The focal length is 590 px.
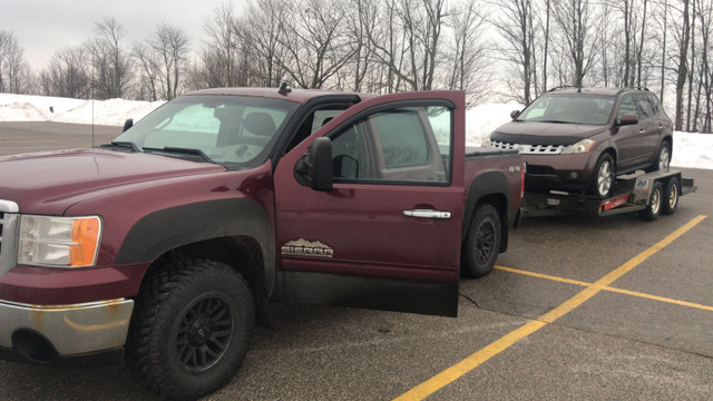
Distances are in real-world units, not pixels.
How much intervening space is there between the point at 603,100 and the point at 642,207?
184cm

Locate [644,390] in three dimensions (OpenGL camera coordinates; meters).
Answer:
(1.78, -1.17, -3.64)

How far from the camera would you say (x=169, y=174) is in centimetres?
335

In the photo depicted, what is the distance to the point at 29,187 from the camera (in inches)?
116

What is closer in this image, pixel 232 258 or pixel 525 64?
pixel 232 258

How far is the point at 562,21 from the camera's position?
35.2 metres

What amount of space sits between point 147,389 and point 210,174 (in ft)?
4.00

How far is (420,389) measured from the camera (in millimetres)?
3572

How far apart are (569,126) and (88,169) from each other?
24.1ft

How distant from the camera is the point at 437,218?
3.71 meters

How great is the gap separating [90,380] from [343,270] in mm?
1652

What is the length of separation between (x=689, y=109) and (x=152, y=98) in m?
58.4

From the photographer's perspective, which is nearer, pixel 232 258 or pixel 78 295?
pixel 78 295

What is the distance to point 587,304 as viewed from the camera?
5.28 metres

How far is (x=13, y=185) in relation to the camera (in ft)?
9.79

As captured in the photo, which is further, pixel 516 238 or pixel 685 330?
pixel 516 238

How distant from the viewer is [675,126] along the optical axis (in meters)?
34.1

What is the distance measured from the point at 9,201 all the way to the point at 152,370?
1091 millimetres

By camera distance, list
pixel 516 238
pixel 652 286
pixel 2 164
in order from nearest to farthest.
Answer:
1. pixel 2 164
2. pixel 652 286
3. pixel 516 238

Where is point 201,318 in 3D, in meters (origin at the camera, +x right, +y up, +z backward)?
(-0.86, -0.65, -3.25)

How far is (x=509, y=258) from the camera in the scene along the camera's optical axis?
694cm

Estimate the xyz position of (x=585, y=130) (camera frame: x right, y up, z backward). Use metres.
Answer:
(3.33, 1.01, -8.58)

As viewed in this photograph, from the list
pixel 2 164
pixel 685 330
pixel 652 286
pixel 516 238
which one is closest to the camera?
pixel 2 164
